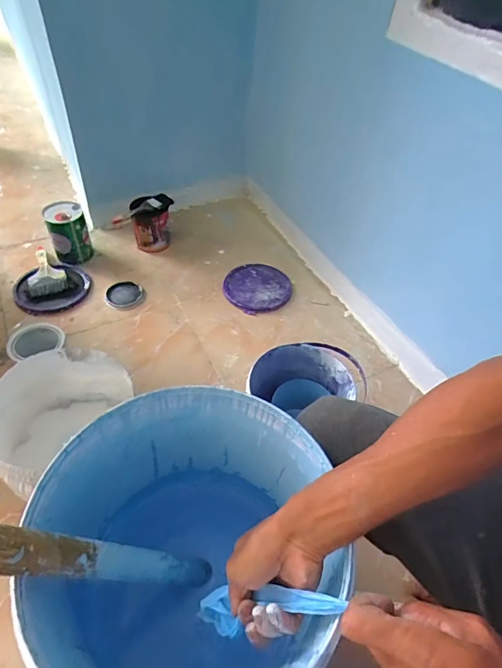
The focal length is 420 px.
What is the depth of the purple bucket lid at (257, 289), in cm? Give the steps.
Opposite edges: (222, 289), (293, 289)
True size across the line of sight ~ 19.0 cm
Size in the image = 293 - 222 = 71 px
Distance from the camera = focal length * true size / size in the image = 420 * 19.0 / 71 = 112.4 cm
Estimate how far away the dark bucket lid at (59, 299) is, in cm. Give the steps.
Opposite edges: (12, 297), (92, 282)
True size across the line of sight ~ 20.6 cm
Size in the image = sqrt((92 - 12)**2 + (297 - 282)**2) = 81 px
Distance from the camera = focal length * true size / size in the image = 420 * 20.6 / 81 = 106.8 cm
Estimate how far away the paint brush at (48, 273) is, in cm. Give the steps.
Opposite edges: (41, 247), (41, 296)
True size across the line of sight ~ 12.8 cm
Size in the image = 296 - 247 = 49 px
Distance from the camera = focal length * true size / size in the image = 420 * 12.8 / 49 = 109.7 cm
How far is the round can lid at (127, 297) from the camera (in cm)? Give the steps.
Opposite edges: (104, 295), (145, 295)
True size across the line of sight ~ 10.4 cm
Size in the image = 145 - 104 = 41 px
Distance from the camera = focal length * true size / size in the image = 420 * 10.4 / 41 = 106.5 cm
